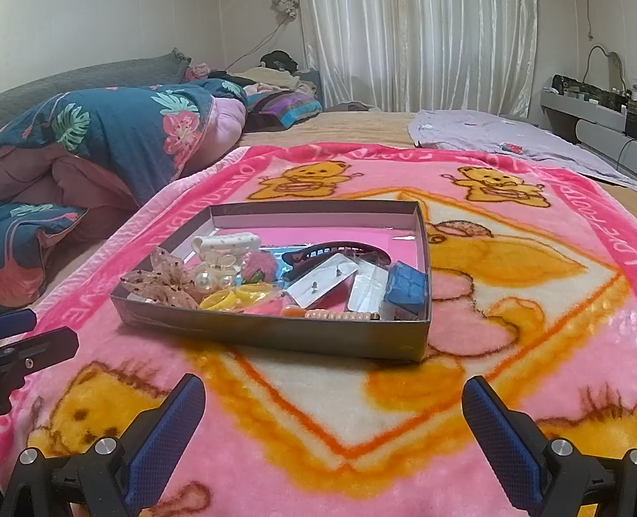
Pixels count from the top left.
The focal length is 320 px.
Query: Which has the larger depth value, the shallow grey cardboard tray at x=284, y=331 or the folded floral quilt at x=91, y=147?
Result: the folded floral quilt
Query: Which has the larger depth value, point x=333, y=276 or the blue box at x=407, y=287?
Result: point x=333, y=276
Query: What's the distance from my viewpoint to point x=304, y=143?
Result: 99.3 centimetres
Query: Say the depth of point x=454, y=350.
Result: 22.6 centimetres
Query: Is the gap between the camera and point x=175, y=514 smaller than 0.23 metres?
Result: yep
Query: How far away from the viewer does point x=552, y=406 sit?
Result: 16.0 centimetres
